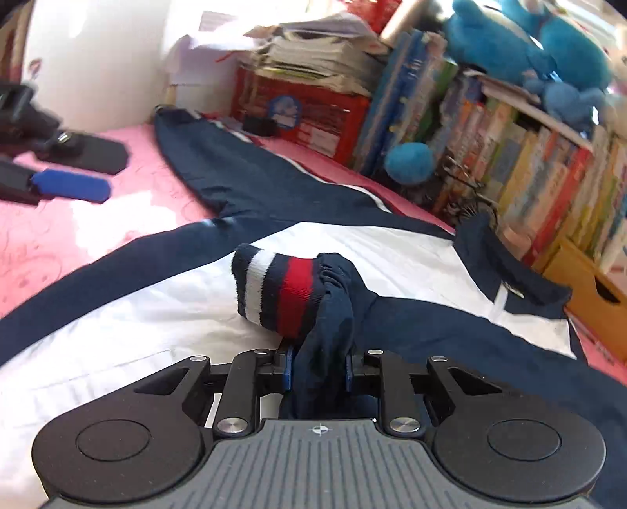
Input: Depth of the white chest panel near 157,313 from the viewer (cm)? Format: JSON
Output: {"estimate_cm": 14.9}
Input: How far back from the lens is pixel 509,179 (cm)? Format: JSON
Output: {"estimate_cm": 38.4}
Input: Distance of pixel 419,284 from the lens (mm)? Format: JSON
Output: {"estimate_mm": 258}
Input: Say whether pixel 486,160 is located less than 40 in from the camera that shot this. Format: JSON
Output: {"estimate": true}
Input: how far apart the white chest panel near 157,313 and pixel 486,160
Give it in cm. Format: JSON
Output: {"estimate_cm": 47.2}
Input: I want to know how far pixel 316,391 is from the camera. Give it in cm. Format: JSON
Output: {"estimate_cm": 9.6}
